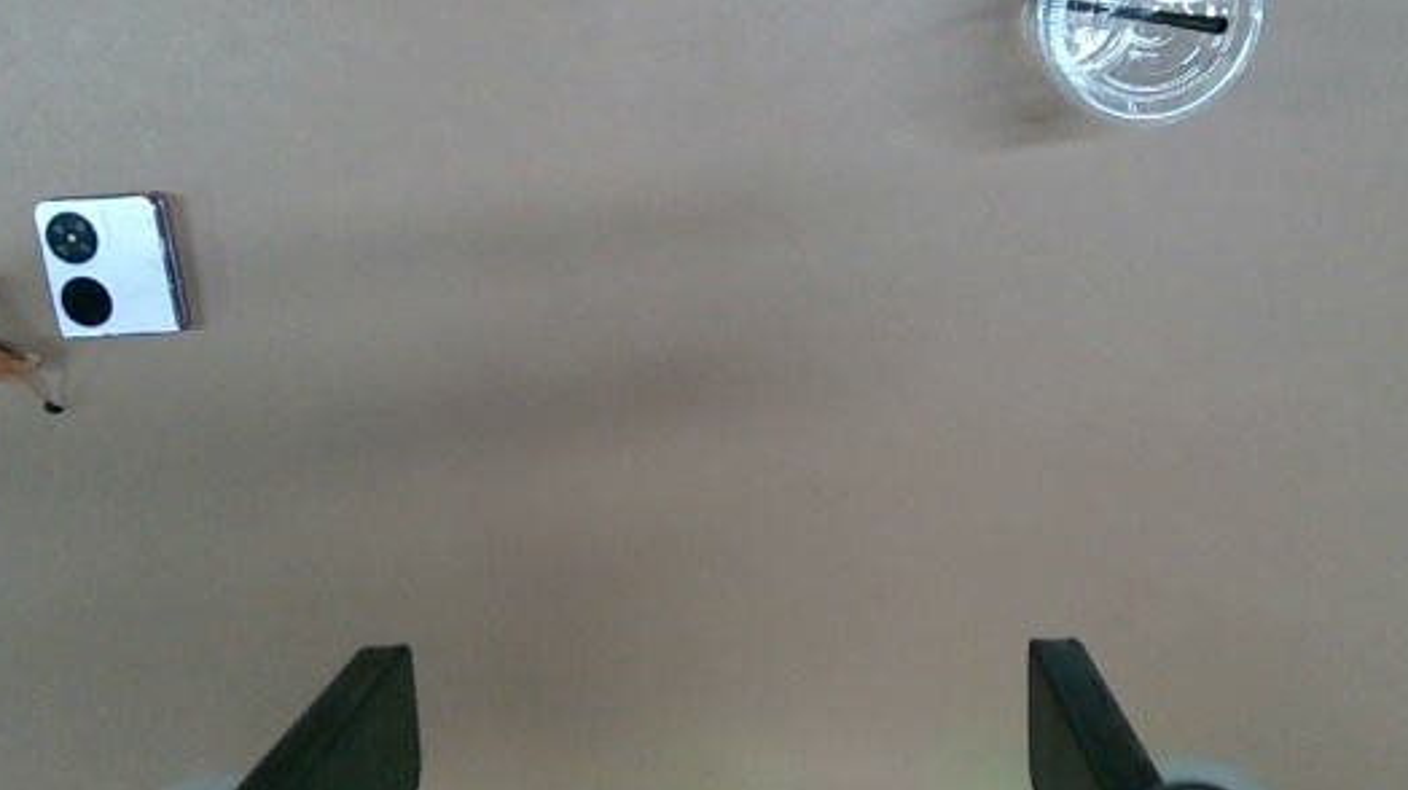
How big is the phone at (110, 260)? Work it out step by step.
Real span ≈ 8.5 cm
Edge pixels: (100, 197), (123, 335)
Apparent span = √((123 - 100)² + (335 - 197)²) = 140 px
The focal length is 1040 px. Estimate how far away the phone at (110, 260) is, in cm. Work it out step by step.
Depth = focal length · real span / apparent span = 1040 · 8.5 / 140 = 63.1 cm
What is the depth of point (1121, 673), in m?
0.69
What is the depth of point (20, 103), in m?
0.62
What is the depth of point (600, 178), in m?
0.62
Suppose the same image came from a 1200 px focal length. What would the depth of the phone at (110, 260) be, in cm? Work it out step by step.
Depth = focal length · real span / apparent span = 1200 · 8.5 / 140 = 72.9 cm
